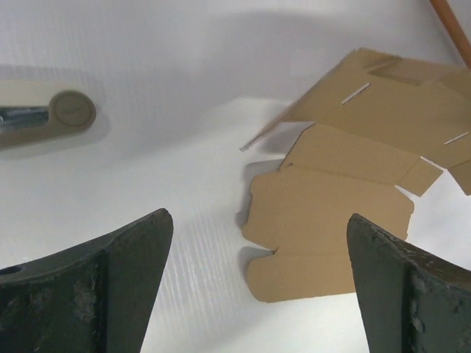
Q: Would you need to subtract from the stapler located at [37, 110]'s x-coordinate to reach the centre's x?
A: no
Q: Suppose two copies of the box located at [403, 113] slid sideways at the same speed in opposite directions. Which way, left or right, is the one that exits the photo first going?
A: right
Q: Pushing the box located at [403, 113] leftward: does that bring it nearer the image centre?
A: yes
